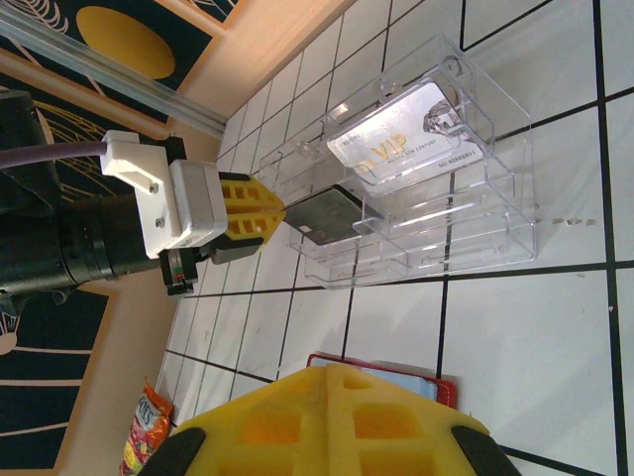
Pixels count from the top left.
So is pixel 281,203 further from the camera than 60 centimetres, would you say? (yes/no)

no

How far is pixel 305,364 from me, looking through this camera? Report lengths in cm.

37.7 centimetres from the camera.

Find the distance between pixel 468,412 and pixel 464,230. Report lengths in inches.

Approximately 4.7 inches.

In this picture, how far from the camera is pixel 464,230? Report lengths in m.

Approximately 0.276 metres.

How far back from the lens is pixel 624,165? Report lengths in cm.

Its depth is about 20.7 centimetres.

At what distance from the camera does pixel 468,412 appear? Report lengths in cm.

Looks like 23.5 centimetres.

